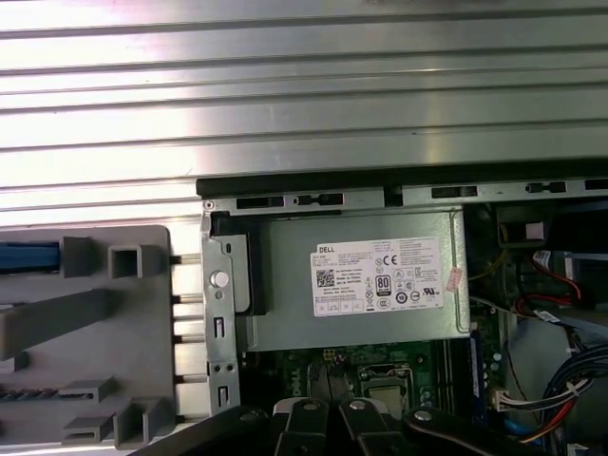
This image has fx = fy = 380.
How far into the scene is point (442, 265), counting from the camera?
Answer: 0.223 m.
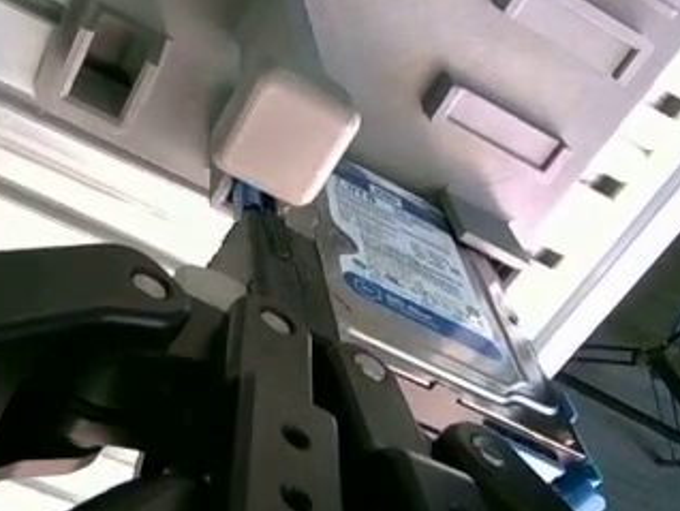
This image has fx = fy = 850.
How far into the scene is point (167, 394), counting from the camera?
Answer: 0.108 m.
